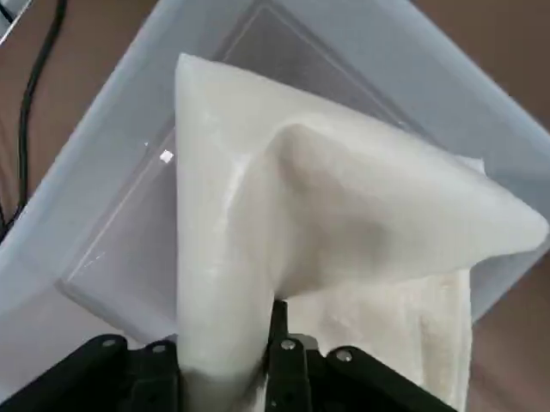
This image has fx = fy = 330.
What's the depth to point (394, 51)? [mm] 199
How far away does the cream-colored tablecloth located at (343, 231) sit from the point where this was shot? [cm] 16.2
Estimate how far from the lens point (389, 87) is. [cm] 24.2
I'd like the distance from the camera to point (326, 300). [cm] 19.2
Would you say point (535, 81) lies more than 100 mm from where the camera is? Yes.
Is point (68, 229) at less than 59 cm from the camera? Yes.
